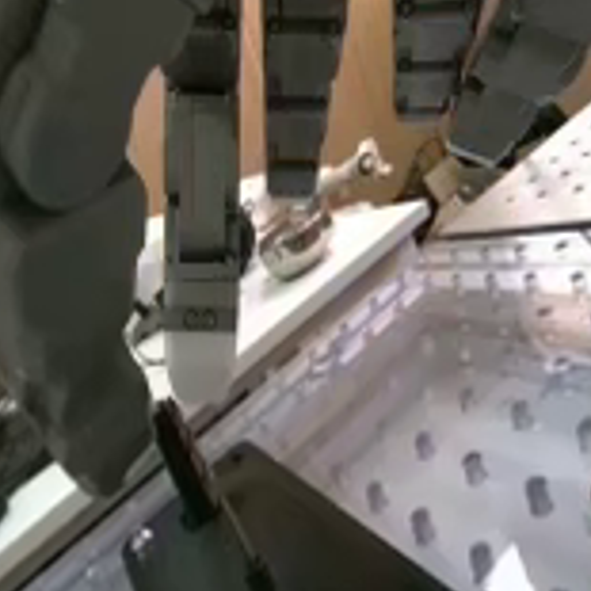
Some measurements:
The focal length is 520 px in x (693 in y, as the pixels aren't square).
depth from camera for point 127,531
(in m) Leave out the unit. 0.256
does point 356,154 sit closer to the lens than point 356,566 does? no
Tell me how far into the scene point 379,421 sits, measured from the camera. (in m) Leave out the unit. 0.227
